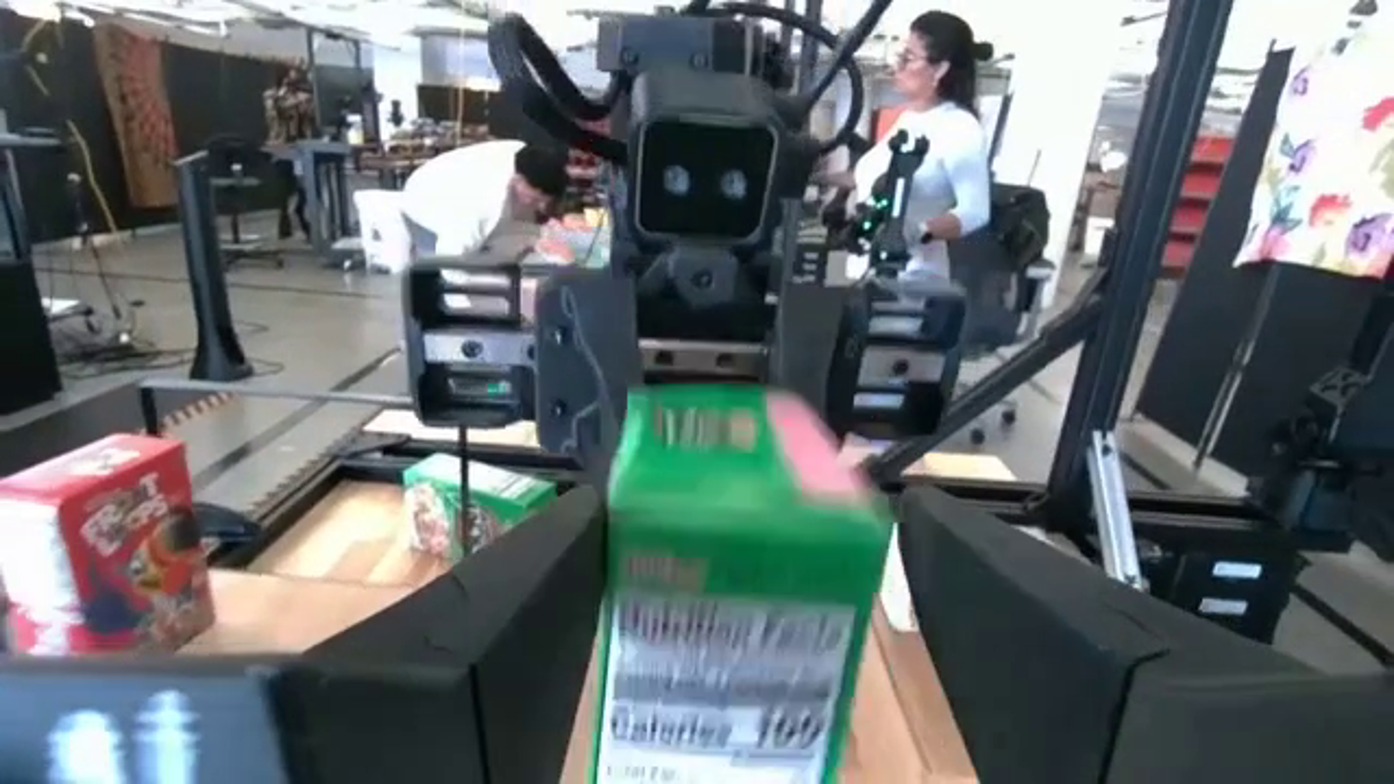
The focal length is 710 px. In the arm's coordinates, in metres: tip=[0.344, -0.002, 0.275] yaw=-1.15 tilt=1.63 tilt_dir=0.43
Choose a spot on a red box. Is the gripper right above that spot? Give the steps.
Red box: at (103, 569)
Spot straight below the gripper: (767, 521)
Error right in the image ≈ -0.306 m
Error up in the image ≈ 0.212 m, ignoring height (the point only appears below the landing spot because of the viewpoint)
Image right, in the arm's axes = (cos(yaw), sin(yaw)) = (cos(-1.15), sin(-1.15)) = (0.408, -0.913)
Image up, in the arm's axes = (-sin(yaw), cos(yaw)) = (0.913, 0.408)
Move = error right · image right + error up · image up = -0.306 · (0.408, -0.913) + 0.212 · (0.913, 0.408) = (0.069, 0.366) m
Target = tip + move = (0.344, -0.002) + (0.069, 0.366) = (0.413, 0.364) m
Distance to move = √(0.069² + 0.366²) = 0.372 m
Lined up (within 0.02 m)? 0.372 ≥ 0.02, so no
